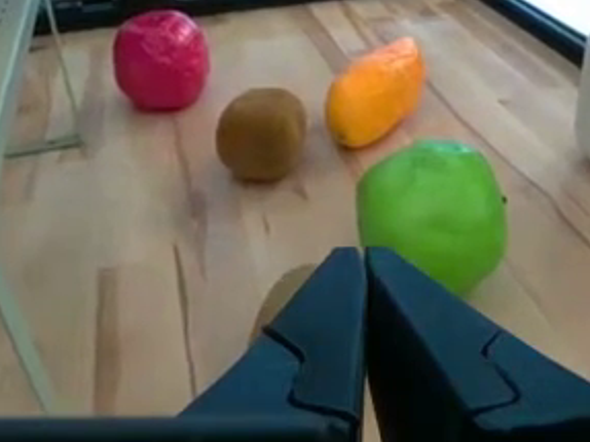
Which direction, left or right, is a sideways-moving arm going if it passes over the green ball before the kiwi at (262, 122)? left
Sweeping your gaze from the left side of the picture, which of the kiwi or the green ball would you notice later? the green ball
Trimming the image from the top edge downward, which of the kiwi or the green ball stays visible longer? the green ball
